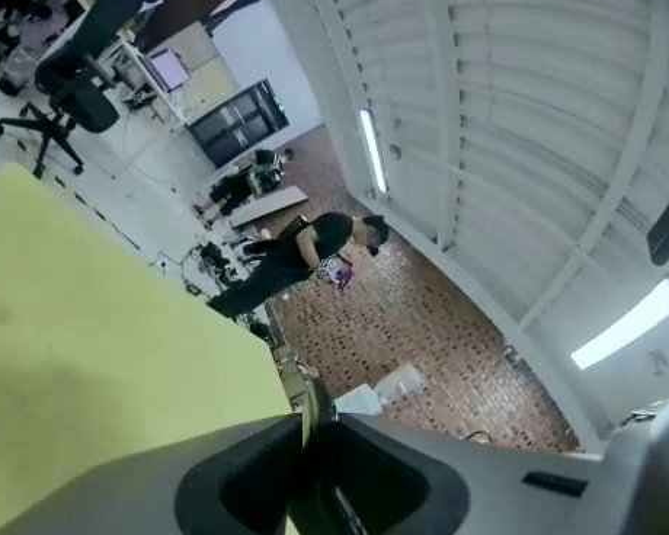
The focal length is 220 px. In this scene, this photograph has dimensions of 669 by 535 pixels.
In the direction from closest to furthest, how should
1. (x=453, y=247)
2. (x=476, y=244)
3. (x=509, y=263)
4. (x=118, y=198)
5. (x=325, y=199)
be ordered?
(x=118, y=198), (x=509, y=263), (x=476, y=244), (x=453, y=247), (x=325, y=199)

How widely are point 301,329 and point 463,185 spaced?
8.885ft

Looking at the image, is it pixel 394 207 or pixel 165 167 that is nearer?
pixel 165 167

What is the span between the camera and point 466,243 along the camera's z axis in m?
2.807

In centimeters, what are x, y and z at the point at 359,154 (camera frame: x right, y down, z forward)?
(45.4, -195.4, 371.7)

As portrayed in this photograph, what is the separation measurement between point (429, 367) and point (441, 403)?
41.0 centimetres

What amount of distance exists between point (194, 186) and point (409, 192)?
357.0 centimetres

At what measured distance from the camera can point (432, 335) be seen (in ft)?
7.857

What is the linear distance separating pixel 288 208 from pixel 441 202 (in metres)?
3.289

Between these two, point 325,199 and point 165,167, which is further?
point 325,199

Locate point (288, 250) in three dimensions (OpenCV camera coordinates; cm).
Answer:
(-29.3, -11.2, 141.3)

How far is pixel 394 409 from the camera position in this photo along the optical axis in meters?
2.003

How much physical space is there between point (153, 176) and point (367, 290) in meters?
3.010

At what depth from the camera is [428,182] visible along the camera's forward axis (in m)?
2.878

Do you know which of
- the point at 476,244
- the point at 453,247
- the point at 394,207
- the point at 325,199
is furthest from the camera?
the point at 325,199

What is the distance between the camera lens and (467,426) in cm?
168.4

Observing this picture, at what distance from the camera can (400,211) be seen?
3859mm

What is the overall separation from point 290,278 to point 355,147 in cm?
312.7

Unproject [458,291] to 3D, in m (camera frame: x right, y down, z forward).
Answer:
(1.578, 0.265, 2.628)

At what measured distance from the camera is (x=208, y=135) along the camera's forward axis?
19.918 feet

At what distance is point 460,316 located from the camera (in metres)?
2.433

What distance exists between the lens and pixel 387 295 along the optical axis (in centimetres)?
289.5

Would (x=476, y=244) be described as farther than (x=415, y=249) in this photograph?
No
